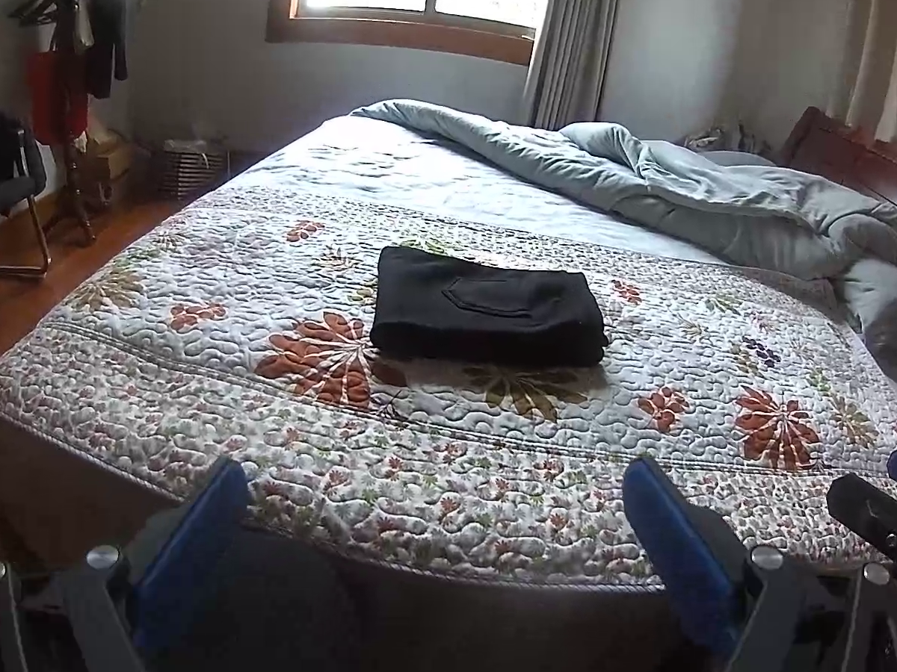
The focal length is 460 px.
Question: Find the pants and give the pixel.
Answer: 489,317

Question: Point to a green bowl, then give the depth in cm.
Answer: I don't see the green bowl anywhere in the frame.

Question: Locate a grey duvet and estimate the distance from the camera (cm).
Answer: 732,198, 100.6 cm

